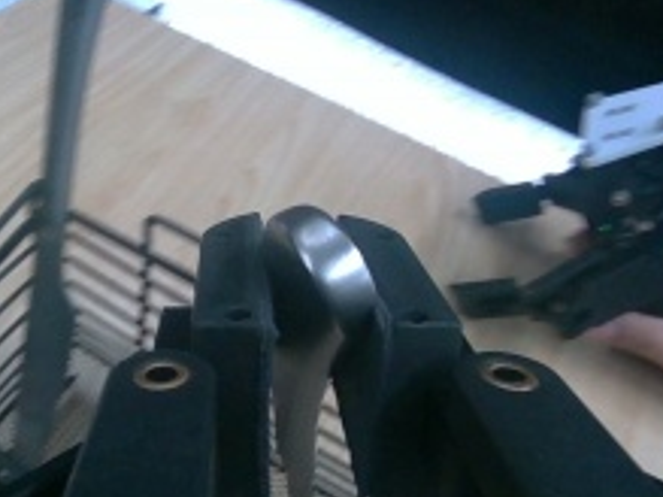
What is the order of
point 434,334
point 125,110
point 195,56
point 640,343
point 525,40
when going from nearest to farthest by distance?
1. point 434,334
2. point 640,343
3. point 125,110
4. point 195,56
5. point 525,40

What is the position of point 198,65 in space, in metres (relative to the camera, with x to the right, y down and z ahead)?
(-0.102, -0.140, 0.492)

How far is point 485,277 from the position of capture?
0.432m

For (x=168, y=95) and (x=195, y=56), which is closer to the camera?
(x=168, y=95)

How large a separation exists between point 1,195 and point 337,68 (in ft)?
3.545

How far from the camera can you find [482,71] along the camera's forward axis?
131.3 cm

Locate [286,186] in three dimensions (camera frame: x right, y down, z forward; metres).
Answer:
(-0.031, -0.041, 0.435)

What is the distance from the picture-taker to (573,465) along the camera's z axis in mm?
63

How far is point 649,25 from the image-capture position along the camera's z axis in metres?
1.123

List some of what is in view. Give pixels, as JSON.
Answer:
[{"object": "silver metal utensil", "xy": [307, 401]}]

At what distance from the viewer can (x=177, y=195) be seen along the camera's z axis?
406 mm

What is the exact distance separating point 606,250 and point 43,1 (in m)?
0.447

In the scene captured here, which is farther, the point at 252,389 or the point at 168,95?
the point at 168,95

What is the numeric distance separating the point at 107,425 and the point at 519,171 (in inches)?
51.08

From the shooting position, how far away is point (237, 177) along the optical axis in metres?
0.429

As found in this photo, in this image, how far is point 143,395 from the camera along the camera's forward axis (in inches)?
2.64

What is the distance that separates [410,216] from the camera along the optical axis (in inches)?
17.69

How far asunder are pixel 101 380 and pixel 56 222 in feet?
0.405
